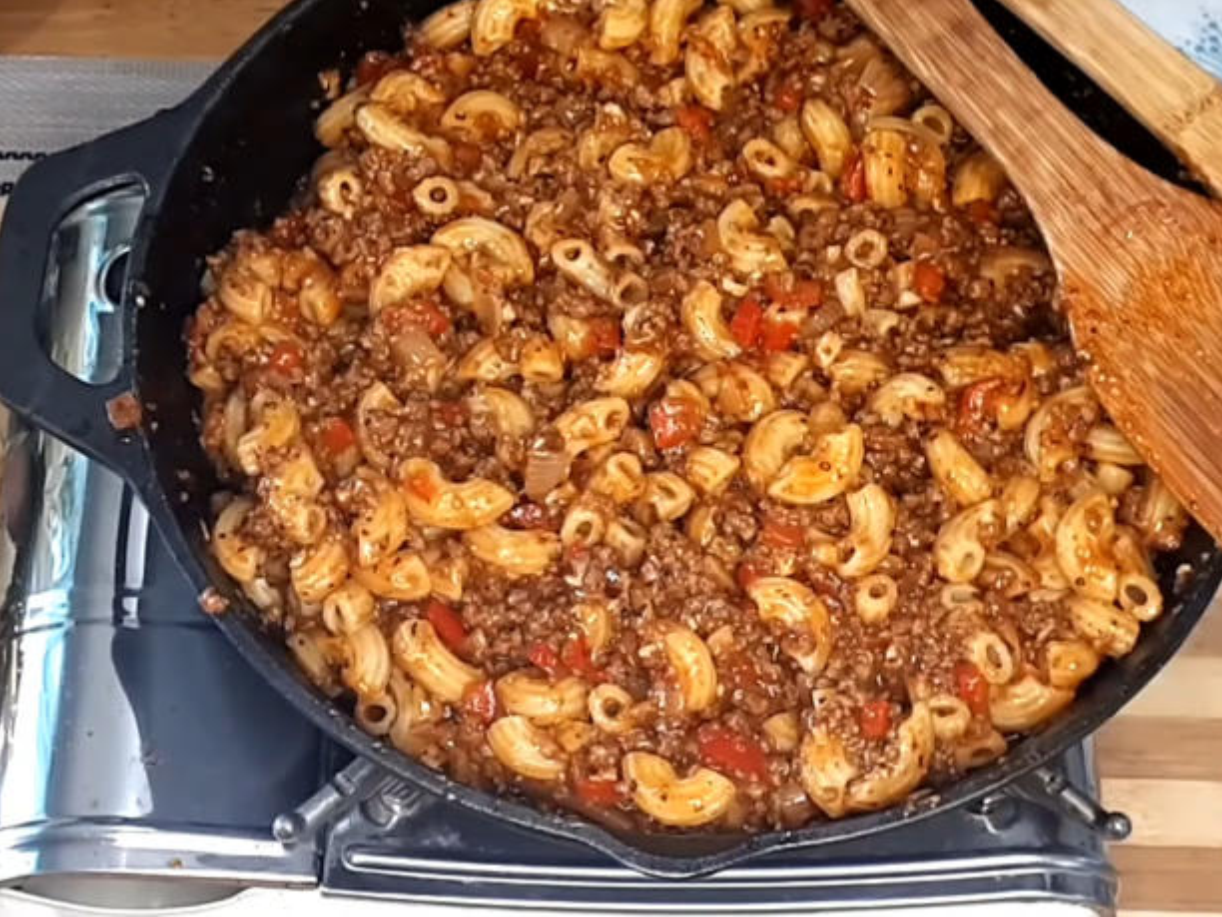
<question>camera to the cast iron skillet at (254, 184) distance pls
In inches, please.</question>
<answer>Approx. 31.2 inches</answer>
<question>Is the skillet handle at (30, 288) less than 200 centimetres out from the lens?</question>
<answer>Yes</answer>
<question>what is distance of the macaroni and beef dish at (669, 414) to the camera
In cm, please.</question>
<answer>Approx. 74.2 centimetres</answer>
